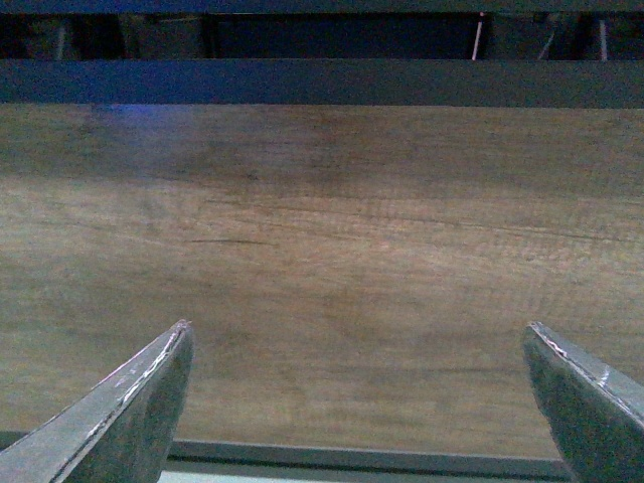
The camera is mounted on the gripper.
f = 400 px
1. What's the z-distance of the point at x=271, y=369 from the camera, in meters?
0.433 m from the camera.
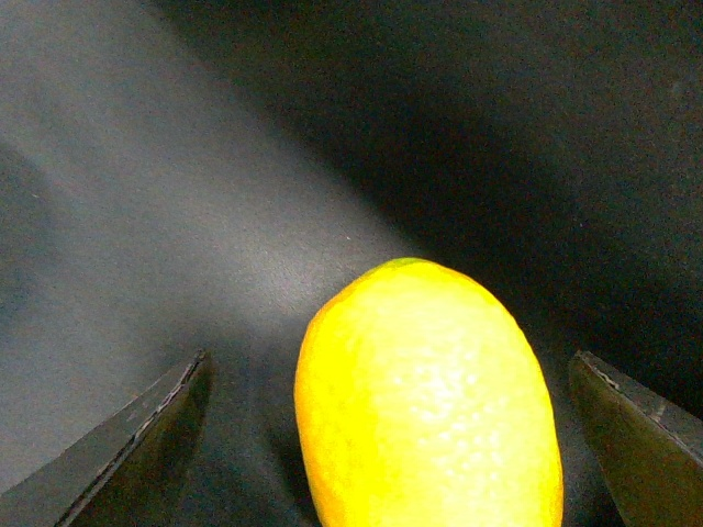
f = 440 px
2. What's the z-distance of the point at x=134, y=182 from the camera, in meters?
0.145 m from the camera.
